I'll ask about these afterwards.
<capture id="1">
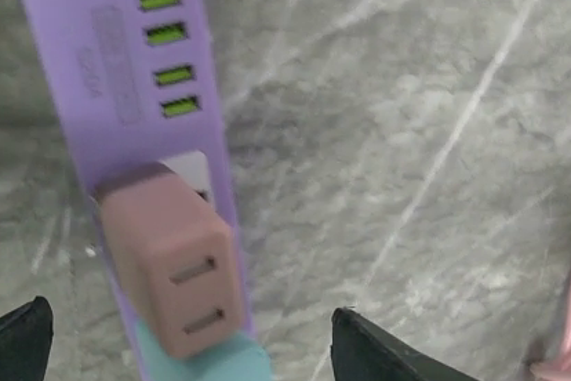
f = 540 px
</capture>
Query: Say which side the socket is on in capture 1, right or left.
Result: Left
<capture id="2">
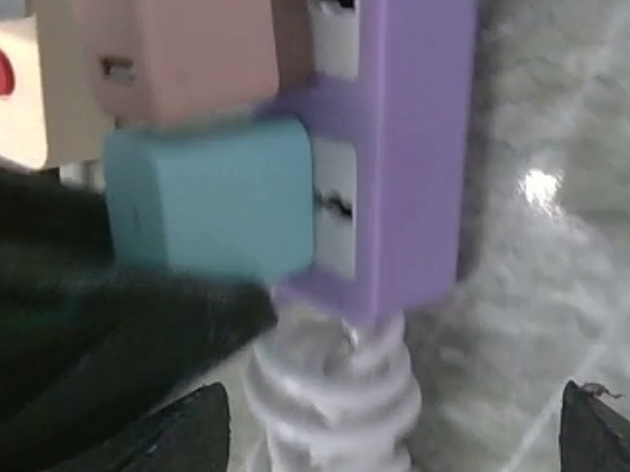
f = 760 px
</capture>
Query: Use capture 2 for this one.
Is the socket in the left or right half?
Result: Left
